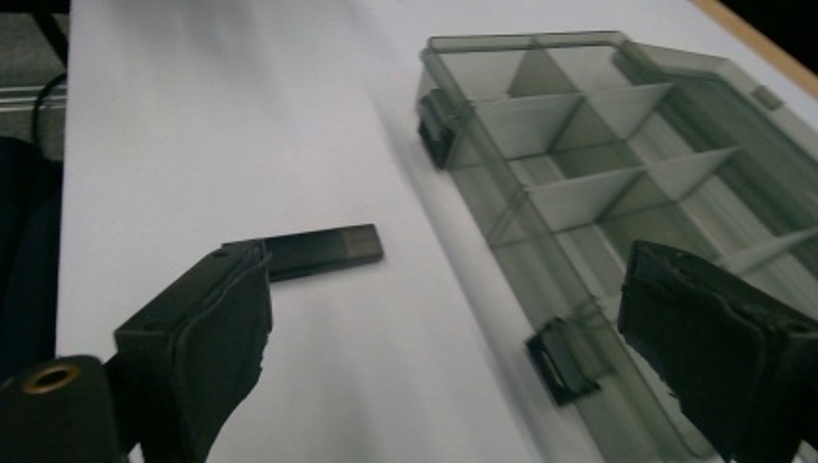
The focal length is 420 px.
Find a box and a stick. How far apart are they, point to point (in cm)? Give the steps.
Box: at (579, 184), depth: about 17.0 cm
Stick: at (313, 251), depth: about 16.6 cm
Offset in the image plane: about 11.0 cm
Depth offset = 17.0 - 16.6 = 0.4 cm
Distance = sqrt(offset in the image plane^2 + depth offset^2) = sqrt(11.0^2 + 0.4^2) = 11.0 cm
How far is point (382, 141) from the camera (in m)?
0.22
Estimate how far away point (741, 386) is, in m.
0.06
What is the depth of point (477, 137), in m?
0.18
